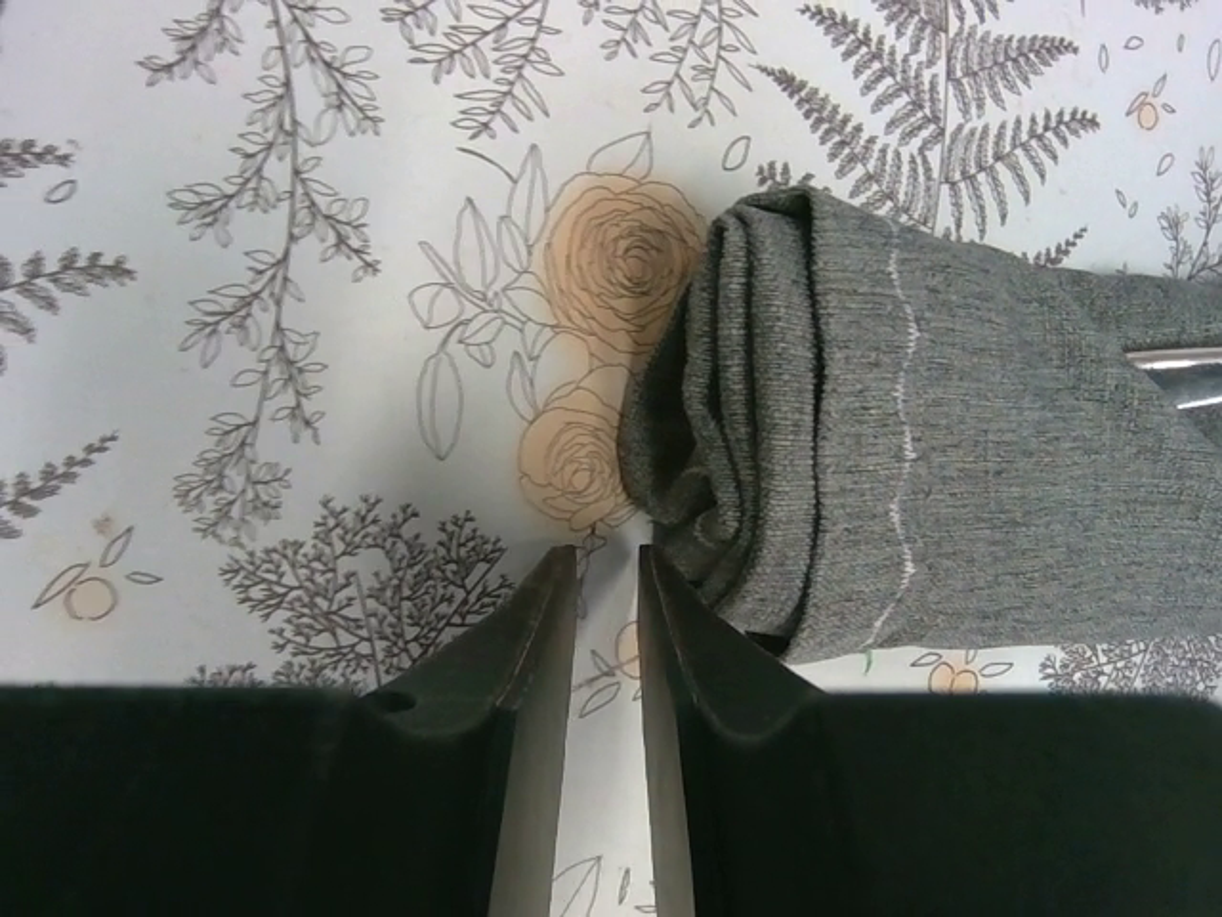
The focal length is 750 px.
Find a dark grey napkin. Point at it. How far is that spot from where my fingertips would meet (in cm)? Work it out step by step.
Where the fingertips would meet: at (604, 563), depth ~ 14.9 cm
Dark grey napkin: at (892, 434), depth ~ 13.6 cm
Ahead = object depth - fingertip depth = 13.6 - 14.9 = -1.3 cm
Right of the fingertips ~ 5.2 cm
Down from the fingertips ~ -2.5 cm
Distance = sqrt(ahead**2 + right**2 + down**2) = sqrt((-1.3)**2 + 5.2**2 + (-2.5)**2) = 5.9 cm
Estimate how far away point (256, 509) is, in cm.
13.4
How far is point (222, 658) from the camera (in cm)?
13.4
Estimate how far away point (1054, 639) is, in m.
0.17
